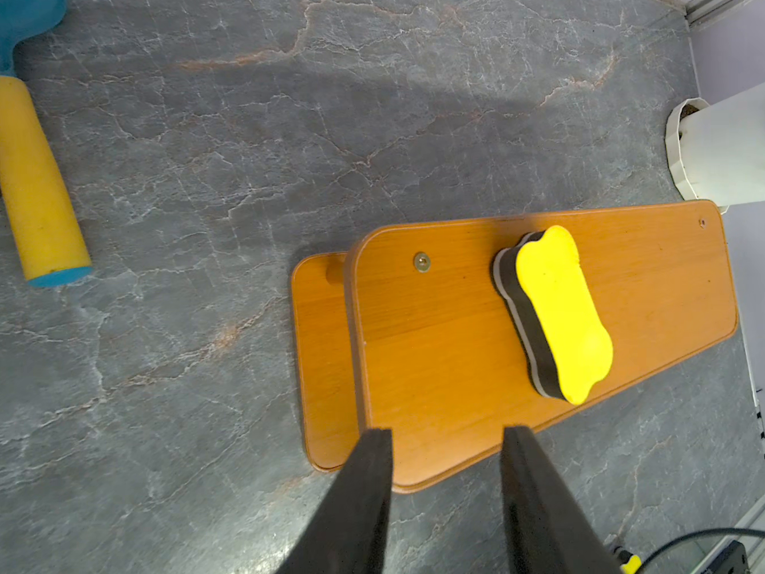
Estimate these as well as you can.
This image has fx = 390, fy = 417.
### In this picture, the yellow eraser located at <536, 268> is left of the gripper or right?
A: right B: left
A

### Identify whether the yellow handle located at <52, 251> is left or right of the gripper in the image.
A: left B: right
A

### Would the hand remain short of the yellow handle following a 6 centimetres forward move along its axis?
A: Yes B: No
A

